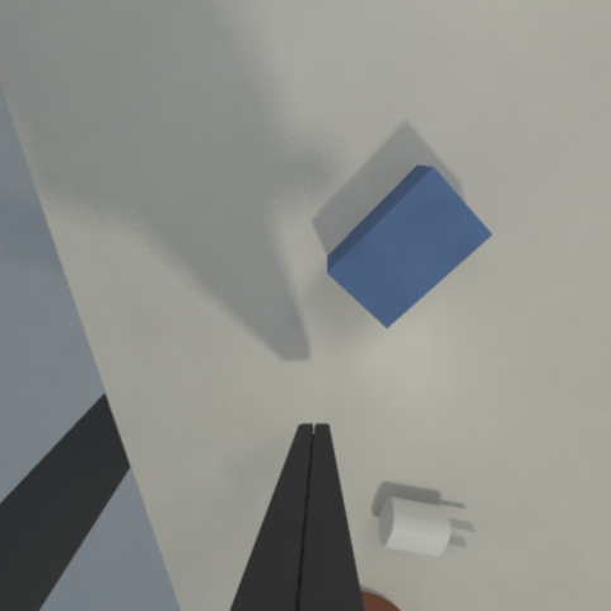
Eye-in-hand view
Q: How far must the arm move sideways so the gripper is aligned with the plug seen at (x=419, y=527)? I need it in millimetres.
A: I'd say 55 mm right.
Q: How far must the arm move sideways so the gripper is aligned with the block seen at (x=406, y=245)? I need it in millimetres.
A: I'd say 35 mm right.
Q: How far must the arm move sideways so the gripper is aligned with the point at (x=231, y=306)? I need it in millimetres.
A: I'd say 40 mm left.
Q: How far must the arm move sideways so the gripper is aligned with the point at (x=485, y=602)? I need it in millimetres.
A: I'd say 112 mm right.
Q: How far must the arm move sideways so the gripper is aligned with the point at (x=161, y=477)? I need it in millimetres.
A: I'd say 90 mm left.
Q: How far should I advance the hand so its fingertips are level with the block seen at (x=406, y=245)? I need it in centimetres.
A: Something like 0.6 cm.
